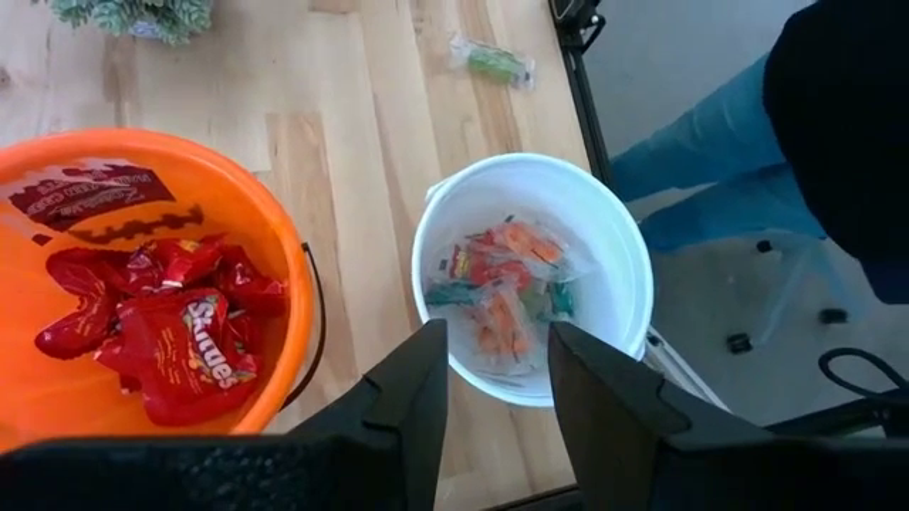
Which side of the gripper, from the camera's view, would a correct description put the potted plant at column 165, row 20 on, right or left?
left
If the potted plant at column 165, row 20 were knocked straight sideways toward the closer of the photo's left and right edges, which edge would it head for, left or right?
left
If the wrist turned the camera away from the orange bucket at column 185, row 193, would it be turning left or right?
right
